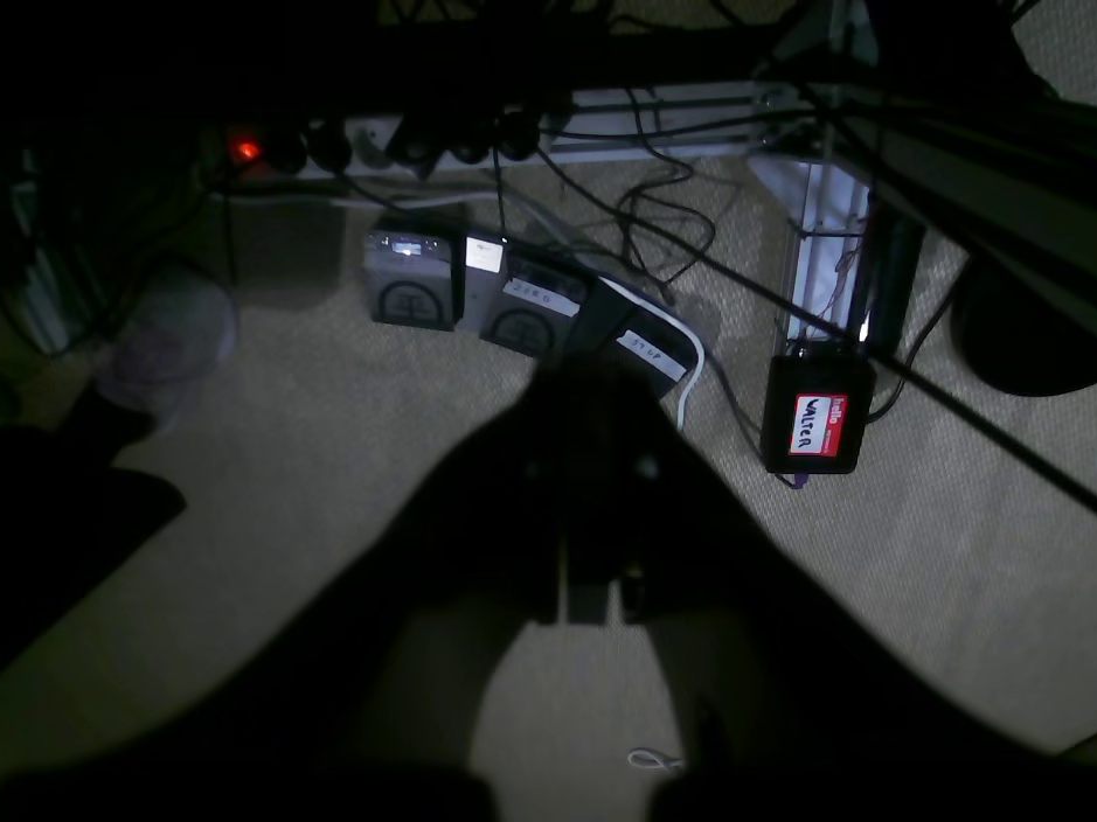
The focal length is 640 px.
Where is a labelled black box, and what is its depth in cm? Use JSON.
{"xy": [818, 415], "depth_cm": 67.0}
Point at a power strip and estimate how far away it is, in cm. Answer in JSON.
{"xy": [372, 143], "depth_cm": 53.1}
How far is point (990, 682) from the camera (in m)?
0.97
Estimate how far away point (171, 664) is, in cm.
109.2
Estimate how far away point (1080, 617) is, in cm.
87.8
